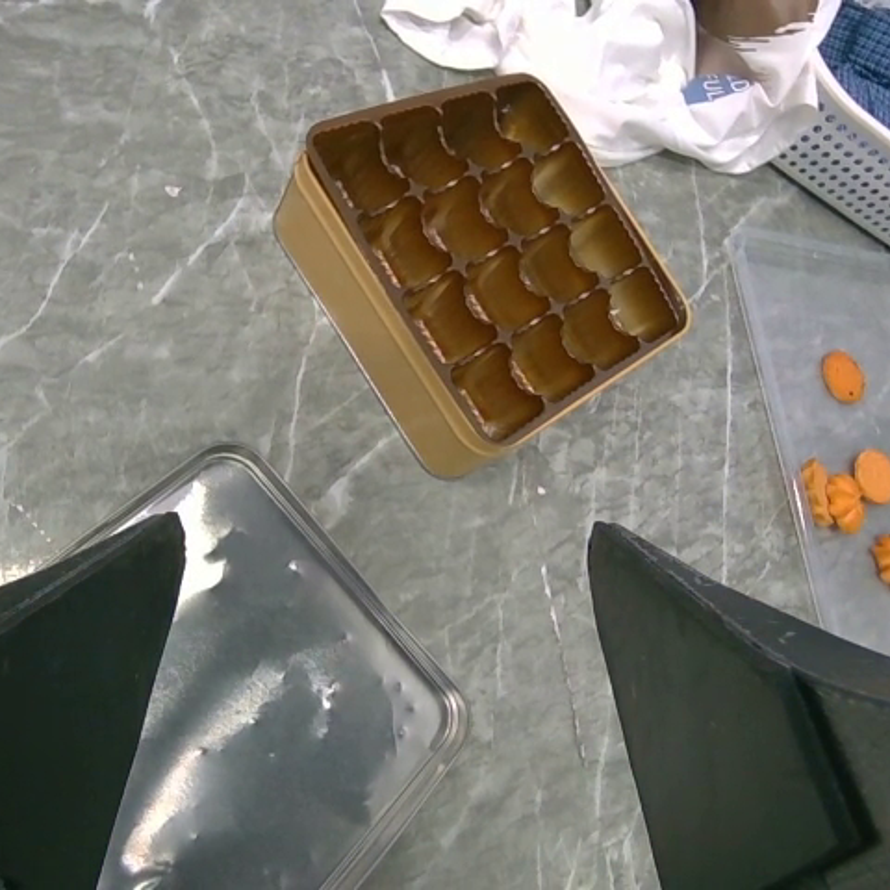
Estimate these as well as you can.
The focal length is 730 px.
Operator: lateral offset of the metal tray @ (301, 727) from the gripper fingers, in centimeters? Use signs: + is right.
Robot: -4.5
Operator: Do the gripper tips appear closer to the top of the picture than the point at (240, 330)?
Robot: no
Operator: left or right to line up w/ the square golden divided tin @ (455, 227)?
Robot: right
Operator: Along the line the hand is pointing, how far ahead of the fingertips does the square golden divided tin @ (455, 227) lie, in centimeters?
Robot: 26.2
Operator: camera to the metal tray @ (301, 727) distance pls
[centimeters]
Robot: 32.6
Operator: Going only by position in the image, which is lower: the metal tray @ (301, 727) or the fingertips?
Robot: the metal tray @ (301, 727)
